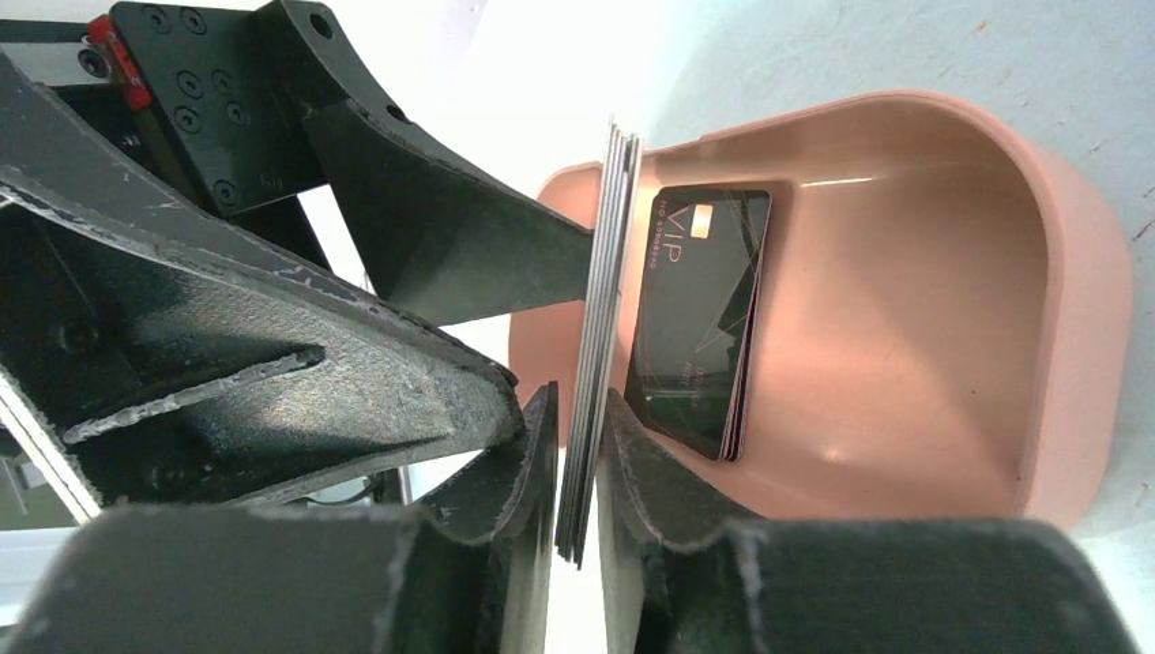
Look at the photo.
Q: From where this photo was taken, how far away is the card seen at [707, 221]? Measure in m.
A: 0.194
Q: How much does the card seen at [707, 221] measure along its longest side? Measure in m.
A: 0.085
